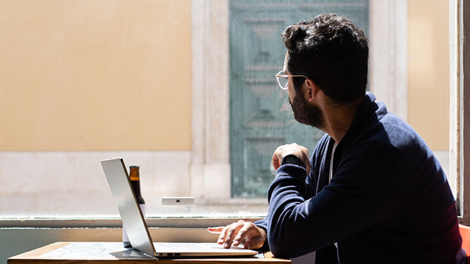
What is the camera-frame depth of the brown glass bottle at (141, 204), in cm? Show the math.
Edge pixels: (138, 165), (130, 247)
True span across the line of sight ≈ 19.8 cm
Span in pixels = √((138 - 130)² + (247 - 165)²) = 82 px
Focal length ≈ 1070 px
Depth = focal length · true span / span in pixels = 1070 · 19.8 / 82 = 258.4 cm
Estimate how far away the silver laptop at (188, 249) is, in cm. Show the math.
Edge pixels: (104, 159), (245, 256)
True span across the line of sight ≈ 37.4 cm
Span in pixels = √((245 - 104)² + (256 - 159)²) = 171 px
Depth = focal length · true span / span in pixels = 1070 · 37.4 / 171 = 234.0 cm
